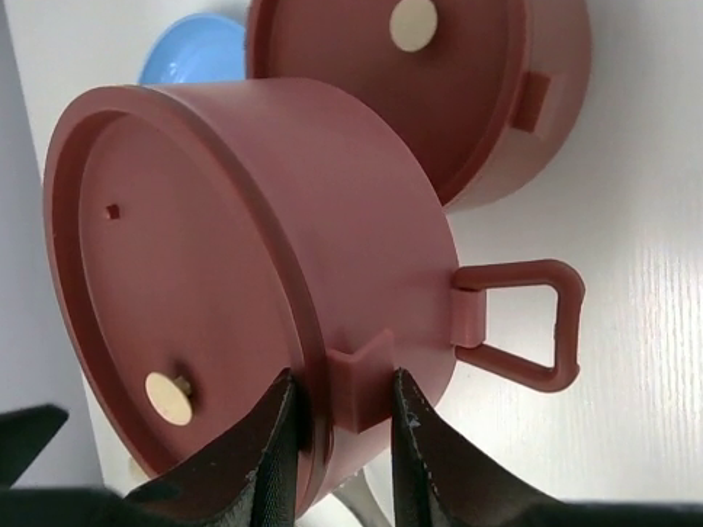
Query: The surface at (333, 276) is it farther from camera than the surface at (41, 176)? Write 1 for yes and 0 for no.
Result: 0
Query: how far apart the surface at (34, 176) and the surface at (333, 276)
Result: 72.6 centimetres
Query: What's the z-distance of the surface at (423, 487) from the camera?
Result: 7.6 centimetres
Query: How much distance lies between the surface at (73, 54) and the surface at (41, 176), point to point?
Result: 18.1 centimetres
Query: Please compare the surface at (34, 176) and the surface at (266, 97) and say which is nearer to the camera.
Result: The surface at (266, 97)
Query: Distance of the surface at (73, 54) from the lens?
Result: 57.9 centimetres
Query: Distance of the surface at (471, 275) from camera < 30 centimetres? Write 1 for yes and 0 for no.
Result: 1
Query: Distance from the surface at (471, 275) to the surface at (266, 97)?
Result: 7.4 centimetres
